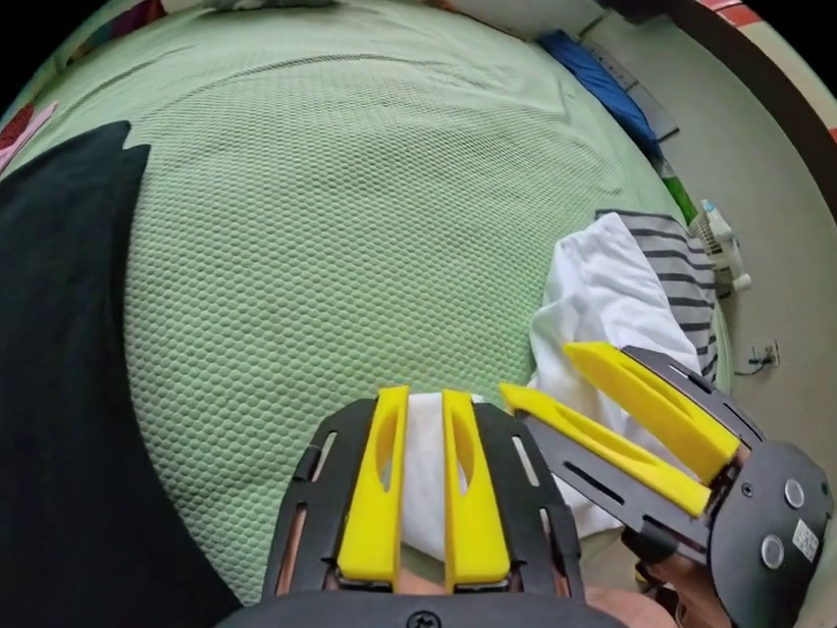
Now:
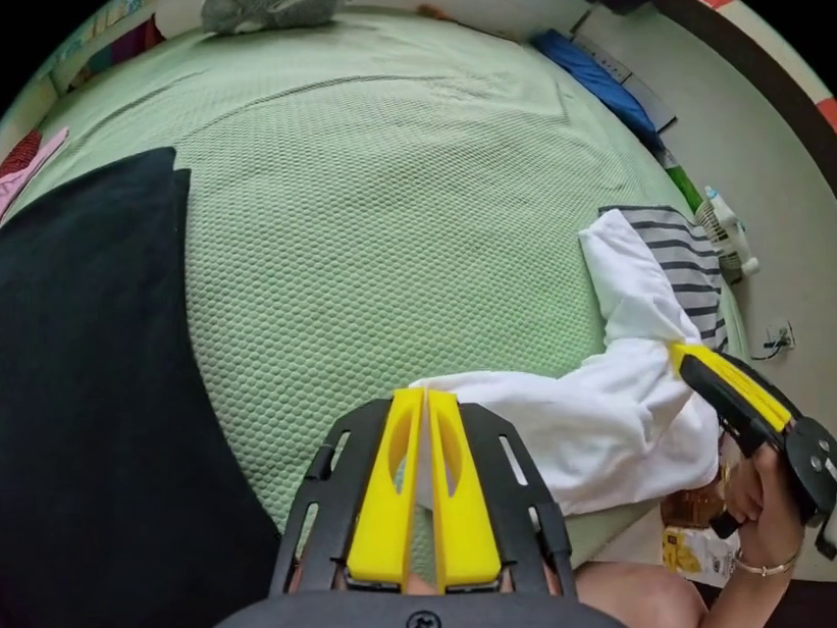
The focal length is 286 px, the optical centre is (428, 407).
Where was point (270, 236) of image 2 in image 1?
[223, 219]
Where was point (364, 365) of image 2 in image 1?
[318, 375]
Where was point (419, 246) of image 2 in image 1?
[393, 237]
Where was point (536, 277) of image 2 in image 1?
[525, 280]
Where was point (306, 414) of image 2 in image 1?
[249, 432]
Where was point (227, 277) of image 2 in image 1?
[171, 267]
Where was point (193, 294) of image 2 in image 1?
[134, 286]
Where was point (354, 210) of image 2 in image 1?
[322, 193]
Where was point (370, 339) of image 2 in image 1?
[327, 345]
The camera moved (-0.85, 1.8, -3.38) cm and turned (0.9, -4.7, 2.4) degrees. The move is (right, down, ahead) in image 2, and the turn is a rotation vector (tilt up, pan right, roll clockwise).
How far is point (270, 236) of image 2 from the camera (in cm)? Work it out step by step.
Match in image 1: (223, 219)
Lens distortion: too large to triangulate
Estimated depth ≈ 20.3 cm
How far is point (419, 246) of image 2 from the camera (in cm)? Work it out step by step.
Match in image 1: (393, 237)
Lens distortion: too large to triangulate
Estimated depth ≈ 25.1 cm
